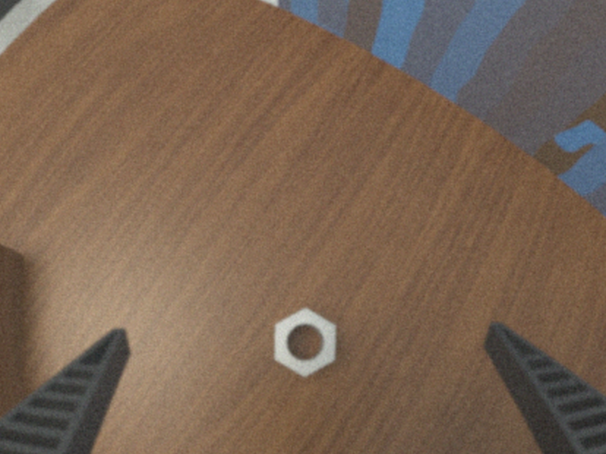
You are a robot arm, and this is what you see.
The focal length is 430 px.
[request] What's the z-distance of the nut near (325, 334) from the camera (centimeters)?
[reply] 22.6
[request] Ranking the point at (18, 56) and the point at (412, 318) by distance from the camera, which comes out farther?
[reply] point at (18, 56)
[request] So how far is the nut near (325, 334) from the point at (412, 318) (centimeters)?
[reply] 5.8
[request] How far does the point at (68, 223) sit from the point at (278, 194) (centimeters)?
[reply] 13.9
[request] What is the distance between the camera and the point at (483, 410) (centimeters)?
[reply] 23.5
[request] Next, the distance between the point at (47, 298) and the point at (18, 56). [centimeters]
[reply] 21.3
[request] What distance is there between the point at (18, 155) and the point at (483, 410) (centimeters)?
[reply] 36.1
